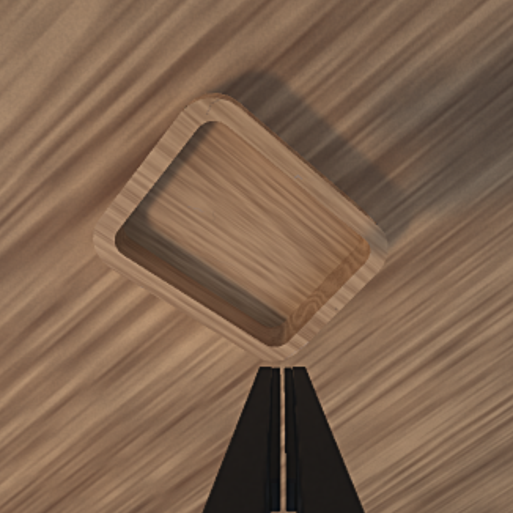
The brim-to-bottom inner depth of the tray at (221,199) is 0.5 inches.
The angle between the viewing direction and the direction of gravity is 26 deg.
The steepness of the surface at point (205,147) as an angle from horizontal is 0 deg.
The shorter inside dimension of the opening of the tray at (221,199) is 2.1 inches.
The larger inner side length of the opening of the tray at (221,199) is 2.8 inches.
